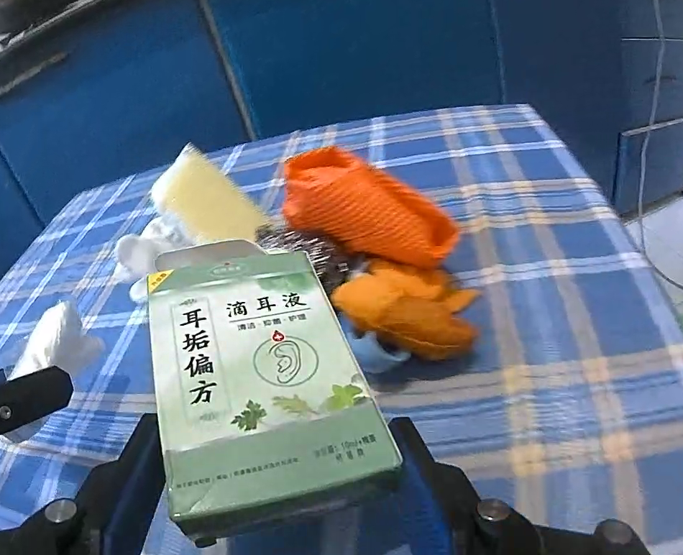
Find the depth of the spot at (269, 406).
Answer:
Approximately 103 mm.
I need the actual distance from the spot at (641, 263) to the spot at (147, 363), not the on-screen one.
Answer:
Approximately 283 mm.
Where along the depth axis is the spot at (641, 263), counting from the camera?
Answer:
Approximately 203 mm.
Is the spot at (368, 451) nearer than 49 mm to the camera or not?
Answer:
No.
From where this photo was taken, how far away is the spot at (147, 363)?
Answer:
Approximately 228 mm.
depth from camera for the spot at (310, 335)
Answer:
Approximately 122 mm.
